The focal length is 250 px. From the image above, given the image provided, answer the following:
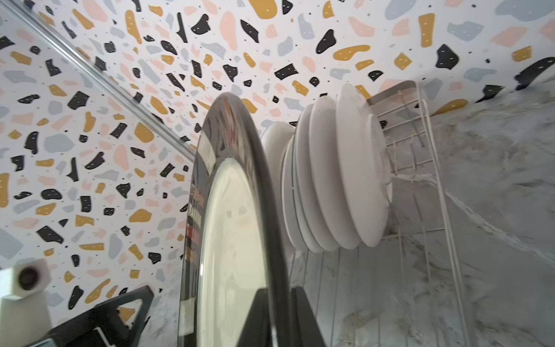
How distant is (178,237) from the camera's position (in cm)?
86.3

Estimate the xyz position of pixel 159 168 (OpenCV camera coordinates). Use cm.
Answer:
(-40.4, -1.8, 85.1)

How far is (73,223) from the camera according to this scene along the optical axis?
0.687m

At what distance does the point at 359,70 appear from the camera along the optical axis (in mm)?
464

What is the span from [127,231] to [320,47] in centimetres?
72.9

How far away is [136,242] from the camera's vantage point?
2.555ft

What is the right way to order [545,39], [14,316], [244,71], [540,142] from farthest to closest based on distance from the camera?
[244,71]
[545,39]
[540,142]
[14,316]

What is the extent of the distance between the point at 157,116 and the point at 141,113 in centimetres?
5.0

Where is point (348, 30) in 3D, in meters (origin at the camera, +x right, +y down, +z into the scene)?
(0.123, -0.233, 0.418)

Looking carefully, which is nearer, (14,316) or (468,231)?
(14,316)

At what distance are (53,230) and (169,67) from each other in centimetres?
49.7

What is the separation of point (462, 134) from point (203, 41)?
53.1 cm

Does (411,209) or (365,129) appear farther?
(411,209)

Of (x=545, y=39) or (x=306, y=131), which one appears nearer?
(x=306, y=131)

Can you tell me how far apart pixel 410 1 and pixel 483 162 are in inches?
9.53

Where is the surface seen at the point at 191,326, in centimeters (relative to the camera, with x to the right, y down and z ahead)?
(-7.0, 11.7, 21.2)

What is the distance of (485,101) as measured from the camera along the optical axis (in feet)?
1.340

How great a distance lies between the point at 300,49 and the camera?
1.562ft

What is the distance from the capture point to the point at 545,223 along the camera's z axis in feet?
0.857

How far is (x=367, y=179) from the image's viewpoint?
269 millimetres

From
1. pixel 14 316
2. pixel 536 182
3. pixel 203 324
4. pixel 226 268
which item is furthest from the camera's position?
pixel 536 182

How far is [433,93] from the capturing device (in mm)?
445

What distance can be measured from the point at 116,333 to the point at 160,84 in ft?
1.974
